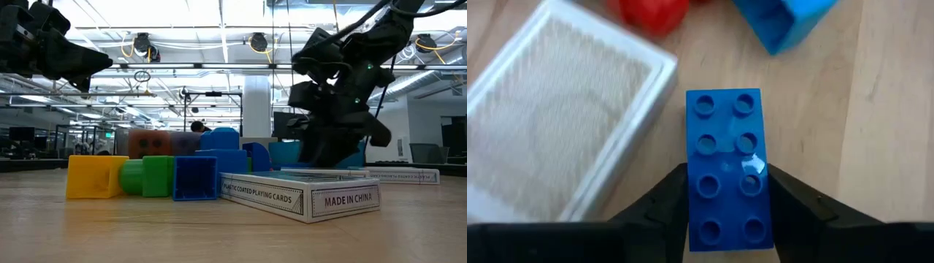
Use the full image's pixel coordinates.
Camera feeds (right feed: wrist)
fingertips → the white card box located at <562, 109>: 7 centimetres
